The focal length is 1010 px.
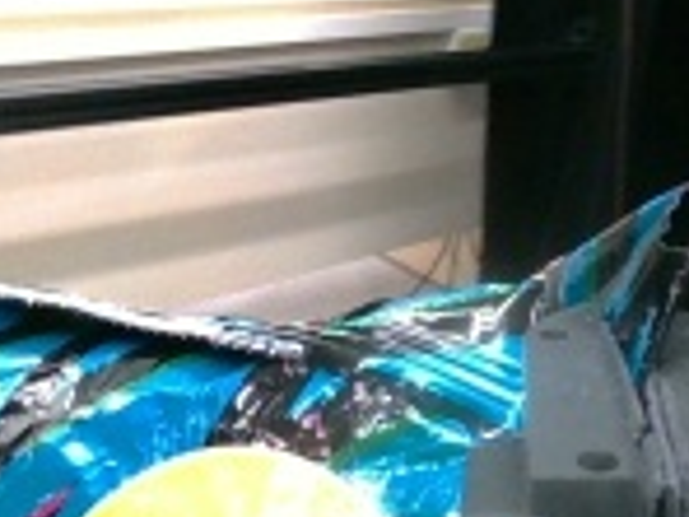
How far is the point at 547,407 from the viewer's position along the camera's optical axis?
8.9cm

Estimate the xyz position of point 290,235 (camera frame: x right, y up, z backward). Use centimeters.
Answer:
(-8.6, 3.9, -183.7)

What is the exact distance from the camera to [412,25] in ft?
5.916

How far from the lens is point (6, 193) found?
149.5 cm

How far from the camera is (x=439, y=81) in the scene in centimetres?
136.4

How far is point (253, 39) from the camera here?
63.79 inches

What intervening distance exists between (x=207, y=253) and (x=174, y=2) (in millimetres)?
409

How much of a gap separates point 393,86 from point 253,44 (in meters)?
0.387

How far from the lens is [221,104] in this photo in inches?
46.61

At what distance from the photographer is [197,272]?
174.4 cm

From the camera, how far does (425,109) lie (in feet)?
6.297

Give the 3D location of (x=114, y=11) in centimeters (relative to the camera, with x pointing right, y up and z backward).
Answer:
(-30.6, 33.6, -148.6)

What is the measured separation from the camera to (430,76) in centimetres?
135.7

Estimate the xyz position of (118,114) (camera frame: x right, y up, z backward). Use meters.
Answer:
(-0.227, 0.148, -1.119)
